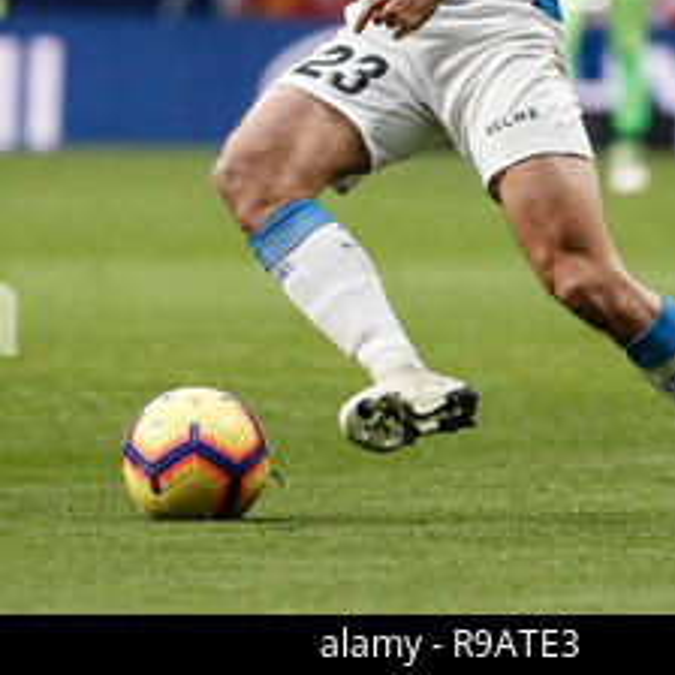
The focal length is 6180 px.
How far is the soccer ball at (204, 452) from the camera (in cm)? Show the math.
Edges: (121, 458), (269, 458)
True size: about 32.5 cm
Size in pixels = 269 - 121 = 148 px
Distance = focal length * true size / size in pixels = 6180 * 32.5 / 148 = 1357.1 cm
